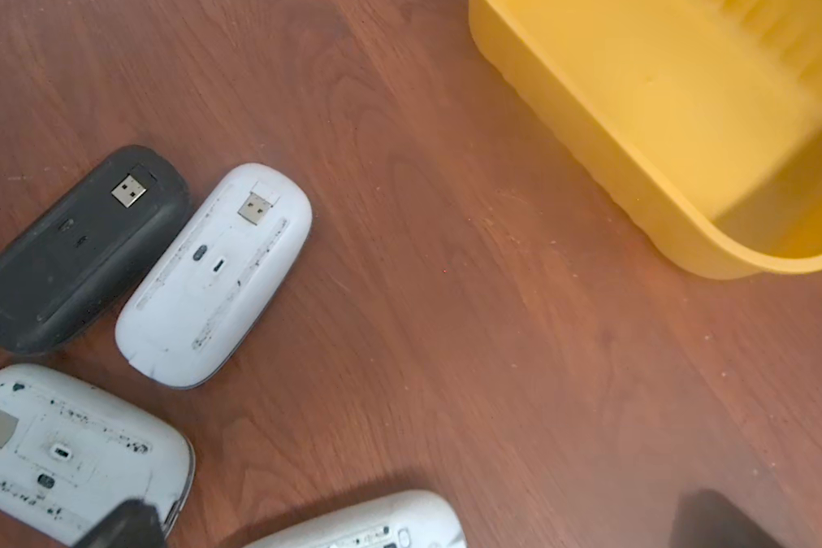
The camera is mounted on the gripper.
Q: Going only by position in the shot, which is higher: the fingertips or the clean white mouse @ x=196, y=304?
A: The clean white mouse @ x=196, y=304.
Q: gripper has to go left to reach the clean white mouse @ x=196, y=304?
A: Yes.
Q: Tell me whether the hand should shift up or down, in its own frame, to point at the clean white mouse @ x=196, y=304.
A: Down.
